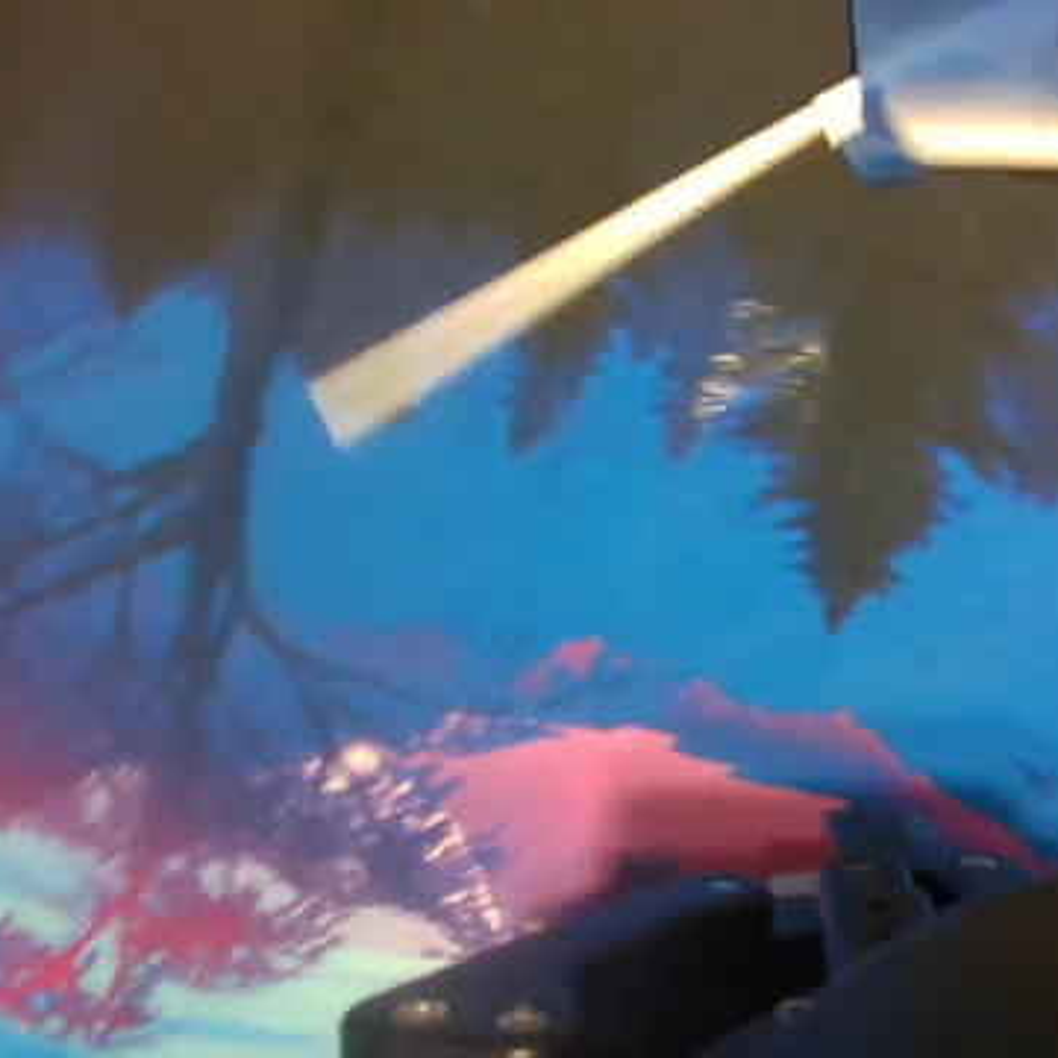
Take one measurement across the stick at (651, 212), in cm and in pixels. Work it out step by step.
Physical span ~ 15.5 cm
Opposite edges: (323, 418), (857, 84)
Span in pixels = sqrt((857 - 323)**2 + (418 - 84)**2) = 630 px
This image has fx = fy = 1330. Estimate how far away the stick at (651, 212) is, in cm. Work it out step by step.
Distance from the camera = focal length * physical span / span in pixels = 1330 * 15.5 / 630 = 32.7 cm
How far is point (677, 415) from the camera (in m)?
0.327
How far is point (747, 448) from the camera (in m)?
0.325
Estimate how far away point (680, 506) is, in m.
0.326
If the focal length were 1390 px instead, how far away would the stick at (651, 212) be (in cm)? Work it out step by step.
Distance from the camera = focal length * physical span / span in pixels = 1390 * 15.5 / 630 = 34.2 cm
